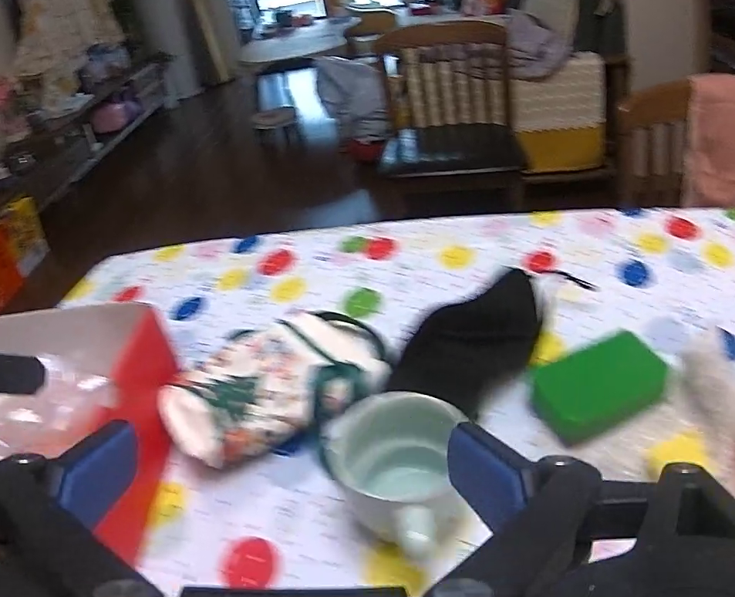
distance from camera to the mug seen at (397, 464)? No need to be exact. 40 centimetres
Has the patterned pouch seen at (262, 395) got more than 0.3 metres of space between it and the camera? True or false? true
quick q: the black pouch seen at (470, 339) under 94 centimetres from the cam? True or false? true
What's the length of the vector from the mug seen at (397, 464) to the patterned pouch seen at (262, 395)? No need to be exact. 16 centimetres
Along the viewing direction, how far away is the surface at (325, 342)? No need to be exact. 52 centimetres
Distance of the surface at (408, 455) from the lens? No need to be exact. 40 centimetres
